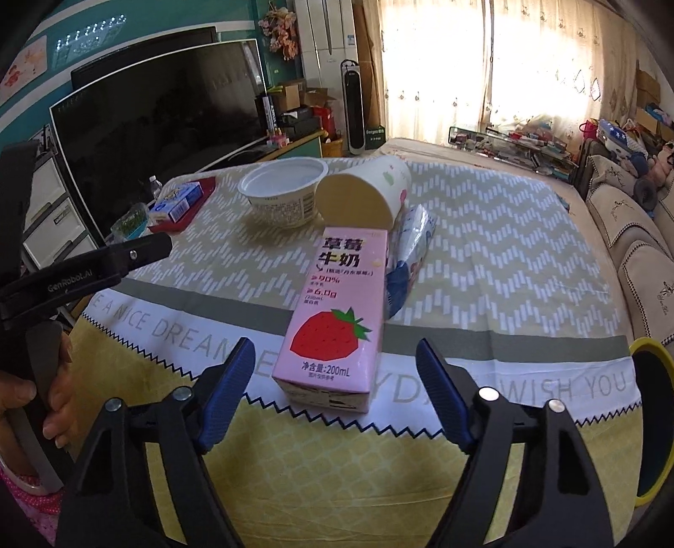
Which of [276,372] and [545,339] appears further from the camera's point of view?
[545,339]

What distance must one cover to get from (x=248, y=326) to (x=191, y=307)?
6.4cm

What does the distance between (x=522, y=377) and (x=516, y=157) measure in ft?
7.803

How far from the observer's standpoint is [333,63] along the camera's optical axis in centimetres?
171.3

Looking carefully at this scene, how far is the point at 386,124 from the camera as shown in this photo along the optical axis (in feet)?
7.704

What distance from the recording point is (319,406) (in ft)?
0.453

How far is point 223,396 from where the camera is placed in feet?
0.253

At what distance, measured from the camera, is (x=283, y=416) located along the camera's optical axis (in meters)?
0.136

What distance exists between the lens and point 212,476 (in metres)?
0.107

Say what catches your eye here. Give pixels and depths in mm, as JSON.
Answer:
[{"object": "wrapper", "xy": [410, 257], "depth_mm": 175}, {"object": "milk carton", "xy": [337, 311], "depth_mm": 136}]

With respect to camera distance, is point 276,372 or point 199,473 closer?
point 199,473

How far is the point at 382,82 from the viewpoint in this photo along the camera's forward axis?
2.060 metres

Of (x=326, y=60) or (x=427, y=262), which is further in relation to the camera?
(x=326, y=60)

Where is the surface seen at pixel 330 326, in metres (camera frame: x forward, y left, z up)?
(0.129, 0.002, -0.025)

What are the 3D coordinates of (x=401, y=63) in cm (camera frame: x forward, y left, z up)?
(185.0, -65.8, 209.4)

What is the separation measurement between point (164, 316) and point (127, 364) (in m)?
0.059

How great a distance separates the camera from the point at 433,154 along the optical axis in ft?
5.929

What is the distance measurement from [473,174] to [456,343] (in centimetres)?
23.4
